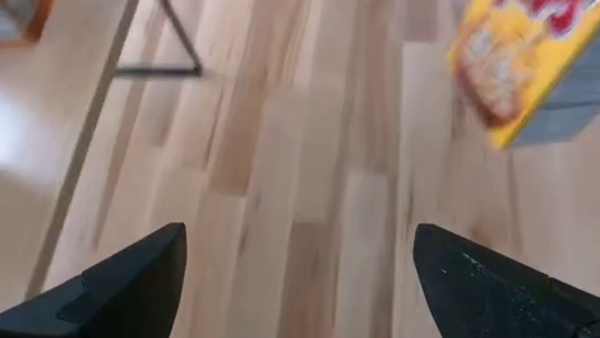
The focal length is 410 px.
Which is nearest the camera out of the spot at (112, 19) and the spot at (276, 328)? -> Pretty sure it's the spot at (112, 19).
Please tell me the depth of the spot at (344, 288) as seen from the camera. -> Approximately 33.8cm.
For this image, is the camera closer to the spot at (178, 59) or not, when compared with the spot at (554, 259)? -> no
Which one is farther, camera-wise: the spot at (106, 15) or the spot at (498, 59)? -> The spot at (106, 15) is deeper.
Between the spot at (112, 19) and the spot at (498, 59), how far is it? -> Around 24.7cm, point to point.
